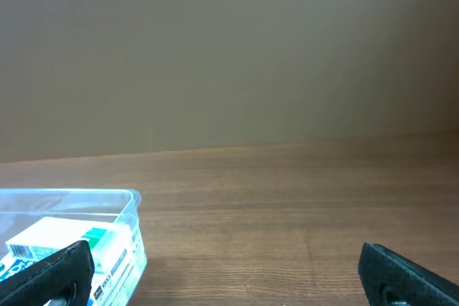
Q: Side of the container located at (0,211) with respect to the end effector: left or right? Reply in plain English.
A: Hmm, left.
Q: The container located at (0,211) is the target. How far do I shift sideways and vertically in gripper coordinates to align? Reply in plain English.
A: You'd move 0.287 m left and 0.134 m down.
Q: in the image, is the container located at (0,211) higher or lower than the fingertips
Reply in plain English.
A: In the image, the container located at (0,211) appears higher than the fingertips.
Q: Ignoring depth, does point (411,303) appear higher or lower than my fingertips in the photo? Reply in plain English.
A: Point (411,303) is lower in the photo.
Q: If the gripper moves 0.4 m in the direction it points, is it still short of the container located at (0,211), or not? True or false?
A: False.
